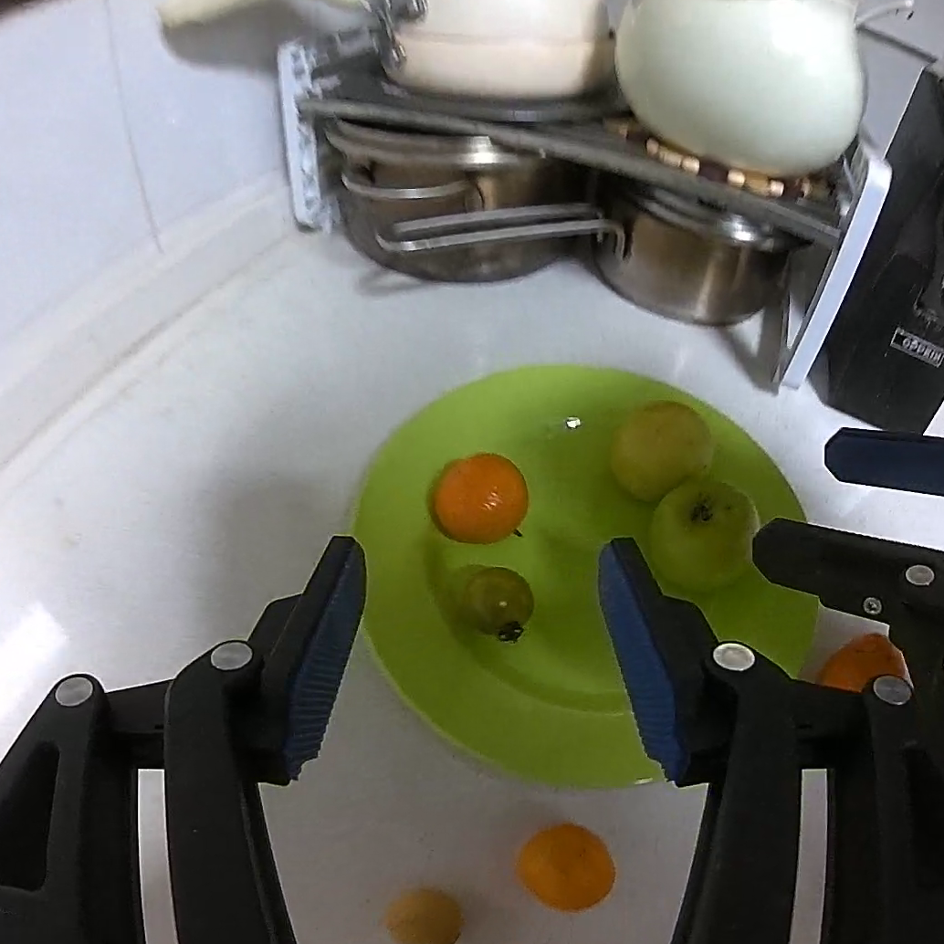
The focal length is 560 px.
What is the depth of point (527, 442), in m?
0.292
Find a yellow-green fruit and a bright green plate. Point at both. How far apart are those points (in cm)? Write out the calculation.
Yellow-green fruit: at (663, 444), depth ≈ 24.4 cm
Bright green plate: at (541, 708), depth ≈ 19.3 cm
Gap across the image ≈ 11.5 cm
Depth gap = 24.4 − 19.3 = 5.1 cm
Total distance = √(gap across the image² + depth gap²) = √(11.5² + 5.1²) = 12.6 cm
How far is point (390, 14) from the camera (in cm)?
30.7
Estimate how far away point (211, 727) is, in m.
0.060
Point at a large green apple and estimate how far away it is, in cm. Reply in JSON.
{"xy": [704, 522], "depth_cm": 21.4}
